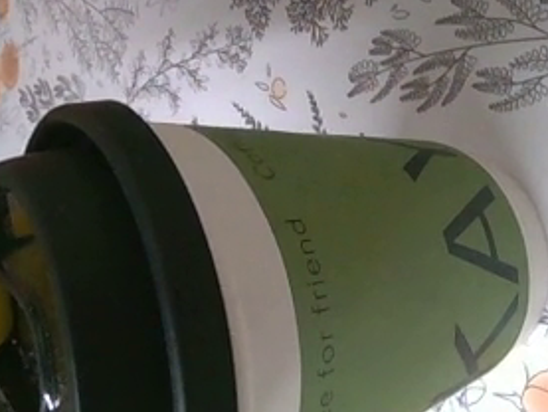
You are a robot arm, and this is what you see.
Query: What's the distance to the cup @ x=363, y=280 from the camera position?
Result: 14.4 centimeters
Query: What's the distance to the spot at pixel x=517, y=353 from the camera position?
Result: 20.8 centimeters
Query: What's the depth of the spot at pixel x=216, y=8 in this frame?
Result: 29.7 centimeters
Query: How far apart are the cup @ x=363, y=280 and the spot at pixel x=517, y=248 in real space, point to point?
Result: 5.9 centimeters
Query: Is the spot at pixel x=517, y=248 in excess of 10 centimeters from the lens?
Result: yes
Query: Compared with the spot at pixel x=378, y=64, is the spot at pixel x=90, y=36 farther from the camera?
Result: yes
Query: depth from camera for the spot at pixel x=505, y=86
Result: 20.0 centimeters
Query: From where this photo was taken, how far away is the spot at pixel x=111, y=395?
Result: 11.7 centimeters
